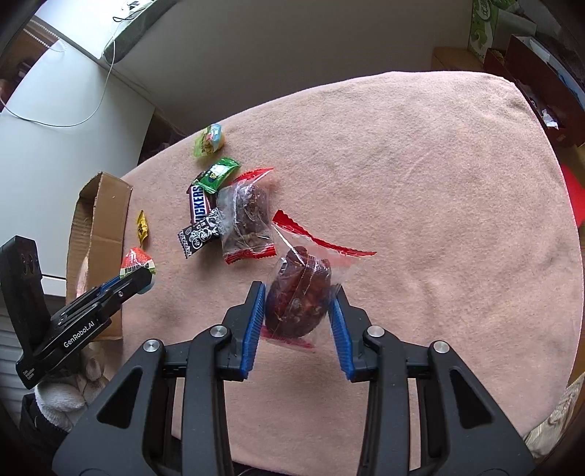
What's the depth to the spot at (217,111)? 708 millimeters
In this picture, how far from the camera is the spot at (297,56)? 513 millimeters
Give me the range from the camera to the spot at (118,170). 486 millimeters
What's the camera's distance to the spot at (302,48)? 483 millimeters
